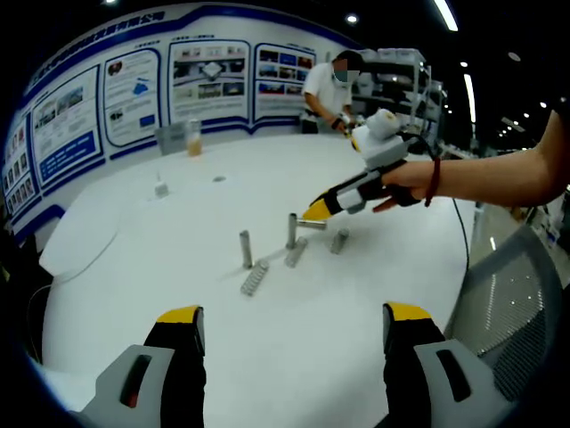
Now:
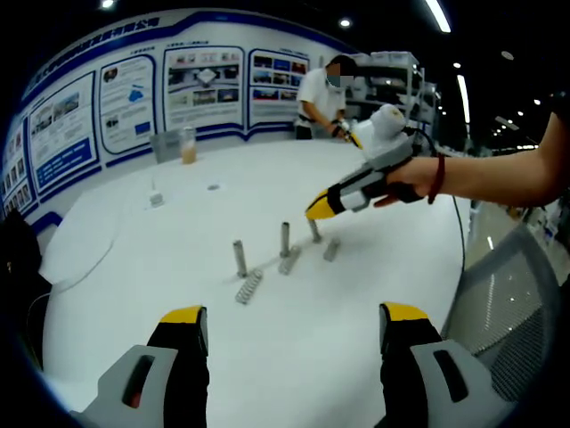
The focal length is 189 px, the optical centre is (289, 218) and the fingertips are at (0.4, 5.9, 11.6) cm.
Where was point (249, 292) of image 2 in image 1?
[254, 283]
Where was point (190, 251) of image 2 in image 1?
[194, 242]
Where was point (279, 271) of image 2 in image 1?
[285, 263]
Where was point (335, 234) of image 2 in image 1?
[342, 225]
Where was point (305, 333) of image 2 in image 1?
[310, 328]
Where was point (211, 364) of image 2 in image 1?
[211, 360]
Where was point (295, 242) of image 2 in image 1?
[301, 234]
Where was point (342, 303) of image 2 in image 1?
[347, 298]
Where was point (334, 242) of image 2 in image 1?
[341, 234]
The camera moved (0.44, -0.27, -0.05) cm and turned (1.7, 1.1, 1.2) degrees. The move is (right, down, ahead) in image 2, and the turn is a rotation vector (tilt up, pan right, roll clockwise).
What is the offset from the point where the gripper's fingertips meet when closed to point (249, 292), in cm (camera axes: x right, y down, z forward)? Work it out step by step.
In image 1: (254, 283)
Lens distortion: small
Without the rotation = (254, 283) rotated by (-1.7, -1.1, -1.2) degrees = (251, 290)
Disparity in x = 251 − 249 = 2 px, too small to triangulate
Depth by eye ≈ 22.5 cm
Right of the camera ≈ -5.2 cm
Down from the camera ≈ 9.4 cm
Offset = (right, down, depth) − fingertips = (-5.2, 9.4, 22.5) − (0.4, 5.9, 11.6) = (-5.6, 3.5, 10.9) cm
Between the fingers? no
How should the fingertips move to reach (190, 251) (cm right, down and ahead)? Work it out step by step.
In image 1: (194, 242)
Lens distortion: too large to triangulate
Depth by eye ≈ 28.7 cm
Right of the camera ≈ -17.0 cm
Down from the camera ≈ 5.5 cm
Offset = (right, down, depth) − fingertips = (-17.0, 5.5, 28.7) − (0.4, 5.9, 11.6) = (-17.4, -0.4, 17.1) cm
Between the fingers? no
